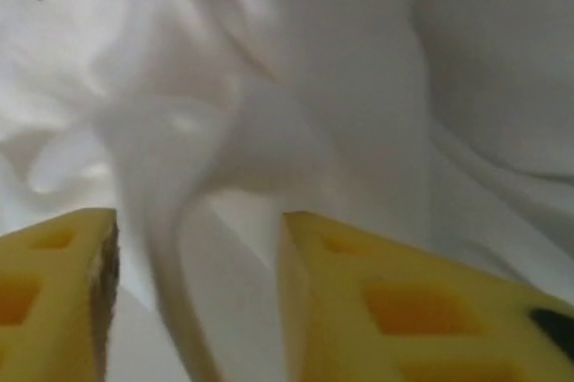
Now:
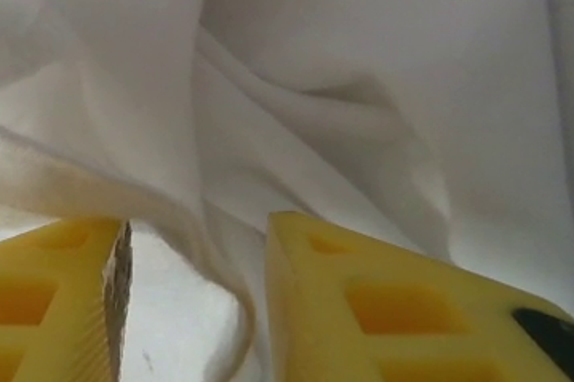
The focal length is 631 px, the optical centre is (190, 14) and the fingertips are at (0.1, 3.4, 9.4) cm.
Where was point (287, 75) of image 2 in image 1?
[513, 158]
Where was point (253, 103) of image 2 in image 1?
[482, 187]
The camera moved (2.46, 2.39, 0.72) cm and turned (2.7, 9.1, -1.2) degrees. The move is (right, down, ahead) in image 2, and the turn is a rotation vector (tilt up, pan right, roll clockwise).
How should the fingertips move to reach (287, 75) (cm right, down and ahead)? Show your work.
Match in image 1: (513, 158)
Lens distortion: small
Corrected for the turn = (513, 158) rotated by (-2.7, -9.1, 1.2) degrees = (395, 185)
Disparity in y = 185 - 75 = 110 px
Pixels from centre = 185 - 14 = 171 px
Depth = (focal length * move down - pixels from centre * move ahead) / disparity = (631 * 2.39 - 171 * 0.72) / 110 = (1508.09 - 123.12) / 110 = 1384.97 / 110 = 12.6 cm
Right of the camera = (x - centre x) * depth / focal length = (287 - 190) * 12.6 / 631 = 1.9 cm
Down from the camera = (y - centre y) * depth / focal length = (75 - 14) * 12.6 / 631 = 1.2 cm
From the fingertips = (right, down, depth) - fingertips = (1.9, 1.2, 12.6) - (0.1, 3.4, 9.4) = (1.8, -2.2, 3.2) cm
Between the fingers? no
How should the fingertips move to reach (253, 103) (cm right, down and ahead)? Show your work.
Match in image 1: (482, 187)
Lens distortion: small
Corrected for the turn = (482, 187) rotated by (-2.7, -9.1, 1.2) degrees = (367, 213)
Disparity in x = 367 - 253 = 114 px
Pixels from centre = 367 - 190 = 177 px
Depth = (focal length * move right - pixels from centre * move ahead) / disparity = (631 * 2.46 - 177 * 0.72) / 114 = (1552.26 - 127.44) / 114 = 1424.82 / 114 = 12.5 cm
Right of the camera = (x - centre x) * depth / focal length = (253 - 190) * 12.5 / 631 = 1.2 cm
Down from the camera = (y - centre y) * depth / focal length = (103 - 14) * 12.5 / 631 = 1.8 cm
From the fingertips = (right, down, depth) - fingertips = (1.2, 1.8, 12.5) - (0.1, 3.4, 9.4) = (1.1, -1.6, 3.1) cm
Between the fingers? no
